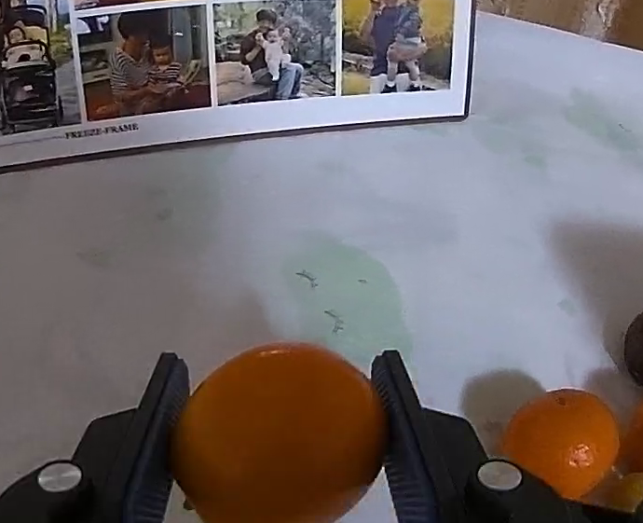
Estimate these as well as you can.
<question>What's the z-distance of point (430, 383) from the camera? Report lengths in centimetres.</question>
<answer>The camera is 20.2 cm from point (430, 383).</answer>
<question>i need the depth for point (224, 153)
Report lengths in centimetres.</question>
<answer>That's 27.8 cm.</answer>
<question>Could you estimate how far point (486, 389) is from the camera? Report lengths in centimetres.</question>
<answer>Point (486, 389) sits about 20.3 cm away.</answer>
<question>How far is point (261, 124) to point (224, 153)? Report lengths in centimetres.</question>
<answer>About 2.5 cm apart.</answer>
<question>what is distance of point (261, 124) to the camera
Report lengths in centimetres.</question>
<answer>It's about 28.5 cm away.</answer>
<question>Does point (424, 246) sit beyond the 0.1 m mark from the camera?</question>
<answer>Yes</answer>
